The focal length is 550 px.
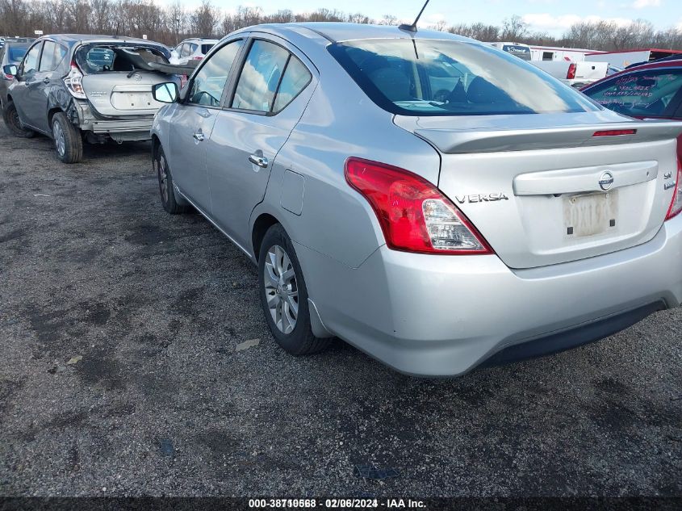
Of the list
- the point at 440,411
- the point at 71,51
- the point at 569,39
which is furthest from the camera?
the point at 569,39

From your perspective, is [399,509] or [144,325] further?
[144,325]

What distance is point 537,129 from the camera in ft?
6.55

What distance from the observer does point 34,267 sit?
4133 mm

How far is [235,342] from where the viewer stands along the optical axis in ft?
10.3

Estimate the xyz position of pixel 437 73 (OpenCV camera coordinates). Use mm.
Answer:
(489, -917, 2771)

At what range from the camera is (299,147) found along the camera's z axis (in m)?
2.57

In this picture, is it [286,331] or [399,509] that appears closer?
[399,509]

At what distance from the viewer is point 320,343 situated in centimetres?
281

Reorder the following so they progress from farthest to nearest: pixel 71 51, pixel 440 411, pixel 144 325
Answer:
pixel 71 51 > pixel 144 325 > pixel 440 411

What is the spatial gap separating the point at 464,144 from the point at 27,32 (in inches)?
2310

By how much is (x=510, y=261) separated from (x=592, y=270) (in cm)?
40

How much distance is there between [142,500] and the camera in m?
2.01

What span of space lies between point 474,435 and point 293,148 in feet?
5.06

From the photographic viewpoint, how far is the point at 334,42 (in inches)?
112

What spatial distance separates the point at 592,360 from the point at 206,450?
208 centimetres

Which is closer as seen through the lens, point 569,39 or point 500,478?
point 500,478

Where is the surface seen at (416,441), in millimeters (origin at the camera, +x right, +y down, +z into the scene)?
(324, 797, 2346)

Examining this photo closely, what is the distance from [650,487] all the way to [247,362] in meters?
1.91

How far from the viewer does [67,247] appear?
15.0 feet

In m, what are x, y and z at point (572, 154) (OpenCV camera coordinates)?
(0.87, -0.38, 2.06)

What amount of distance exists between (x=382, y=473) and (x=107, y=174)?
20.6ft

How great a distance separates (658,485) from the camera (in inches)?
83.0
